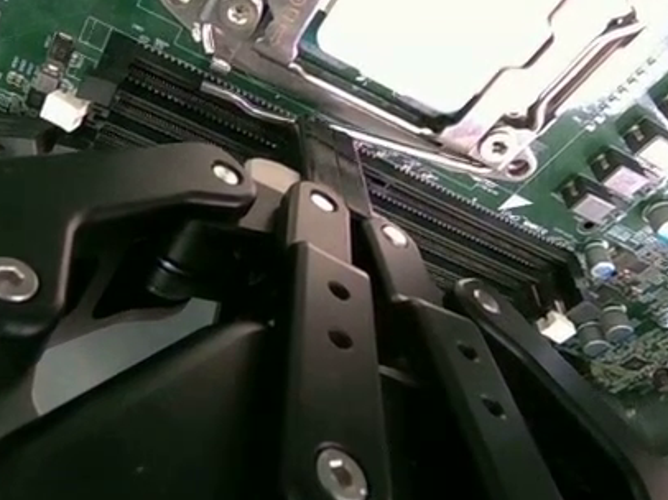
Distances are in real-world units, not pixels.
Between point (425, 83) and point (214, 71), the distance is 0.048 meters.
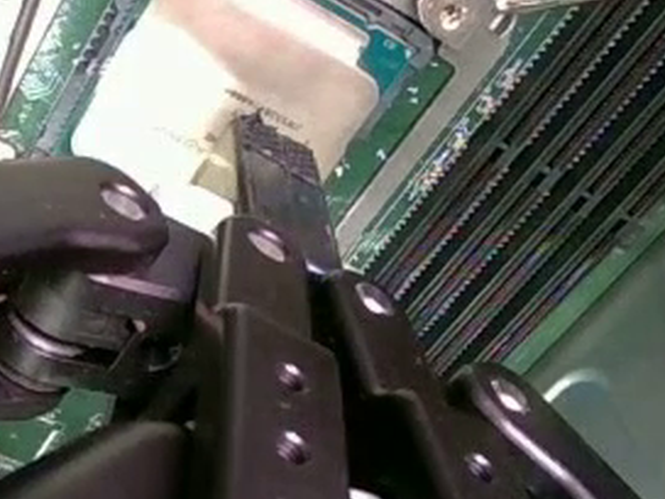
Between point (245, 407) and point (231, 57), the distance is 0.088 meters.
